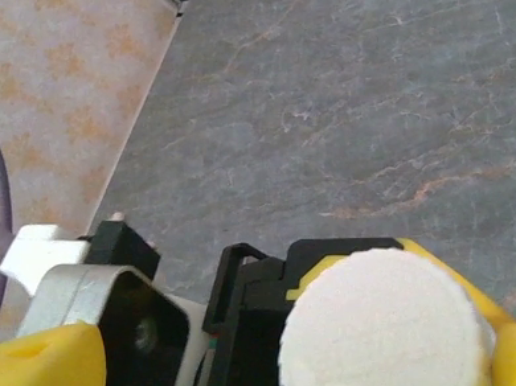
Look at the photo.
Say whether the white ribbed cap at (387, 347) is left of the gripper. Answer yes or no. No
